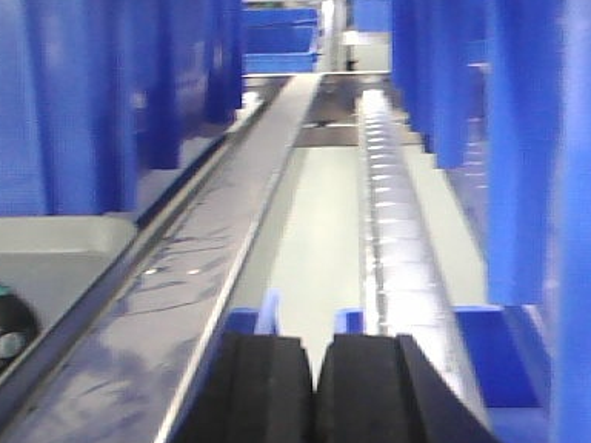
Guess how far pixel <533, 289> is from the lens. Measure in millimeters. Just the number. 249
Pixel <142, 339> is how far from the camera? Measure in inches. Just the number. 10.0
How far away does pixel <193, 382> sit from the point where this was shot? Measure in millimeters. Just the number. 234
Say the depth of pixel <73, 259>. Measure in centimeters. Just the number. 35.9
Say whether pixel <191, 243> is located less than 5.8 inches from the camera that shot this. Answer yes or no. no
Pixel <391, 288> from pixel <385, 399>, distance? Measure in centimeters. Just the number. 24.4
